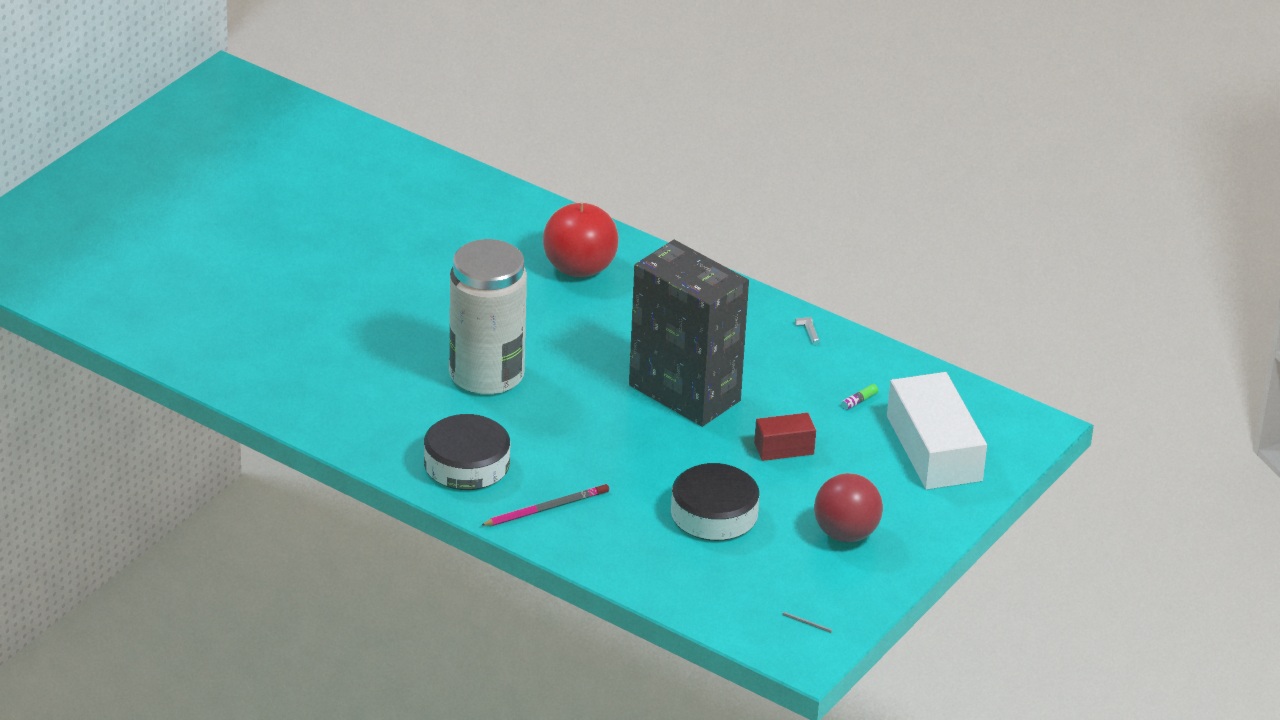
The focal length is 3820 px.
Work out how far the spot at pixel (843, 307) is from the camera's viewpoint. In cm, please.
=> It's roughly 508 centimetres from the lens.
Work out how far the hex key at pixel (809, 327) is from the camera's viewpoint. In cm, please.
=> It's roughly 397 centimetres from the lens.
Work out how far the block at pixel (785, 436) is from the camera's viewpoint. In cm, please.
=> It's roughly 379 centimetres from the lens.
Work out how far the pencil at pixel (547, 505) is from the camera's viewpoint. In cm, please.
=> It's roughly 372 centimetres from the lens.
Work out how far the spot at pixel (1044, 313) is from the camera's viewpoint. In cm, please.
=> It's roughly 509 centimetres from the lens.
